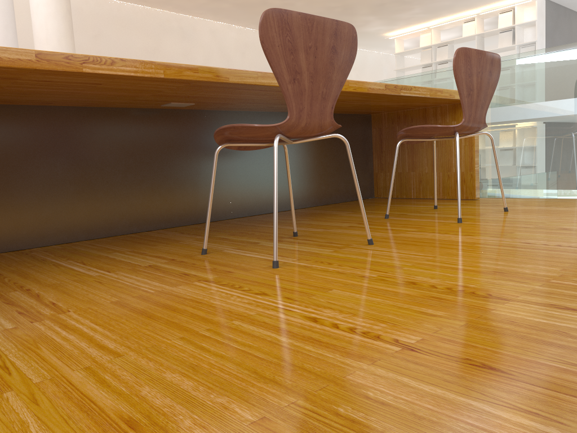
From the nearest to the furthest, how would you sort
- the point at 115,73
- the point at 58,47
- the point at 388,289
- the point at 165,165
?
the point at 388,289
the point at 115,73
the point at 165,165
the point at 58,47

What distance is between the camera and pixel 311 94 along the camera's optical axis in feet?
4.75

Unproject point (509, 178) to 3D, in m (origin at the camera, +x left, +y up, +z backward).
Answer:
(-1.25, 0.22, -2.83)

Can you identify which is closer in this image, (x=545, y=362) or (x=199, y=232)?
(x=545, y=362)

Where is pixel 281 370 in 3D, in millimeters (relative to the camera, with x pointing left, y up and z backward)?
(10, -213, -693)

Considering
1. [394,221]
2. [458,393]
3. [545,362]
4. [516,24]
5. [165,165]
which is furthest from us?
[516,24]

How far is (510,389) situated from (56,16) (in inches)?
245

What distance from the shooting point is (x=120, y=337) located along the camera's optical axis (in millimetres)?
867

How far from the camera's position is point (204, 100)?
82.6 inches

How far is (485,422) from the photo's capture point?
53 cm

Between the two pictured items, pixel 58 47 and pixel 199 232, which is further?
pixel 58 47

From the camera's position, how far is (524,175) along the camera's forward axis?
2771 millimetres

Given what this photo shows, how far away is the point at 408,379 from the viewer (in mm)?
642

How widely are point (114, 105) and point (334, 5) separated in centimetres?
725

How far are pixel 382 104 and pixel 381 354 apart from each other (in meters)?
2.18

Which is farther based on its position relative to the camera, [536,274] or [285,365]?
[536,274]

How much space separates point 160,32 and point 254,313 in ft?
27.1

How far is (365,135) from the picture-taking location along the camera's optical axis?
10.8ft

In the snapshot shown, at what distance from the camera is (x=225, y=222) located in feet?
8.13

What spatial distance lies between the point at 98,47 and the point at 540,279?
7862 millimetres

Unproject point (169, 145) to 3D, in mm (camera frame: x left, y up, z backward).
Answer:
(561, 333, -2350)

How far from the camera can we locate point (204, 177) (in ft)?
8.16

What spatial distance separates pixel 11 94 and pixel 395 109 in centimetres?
210
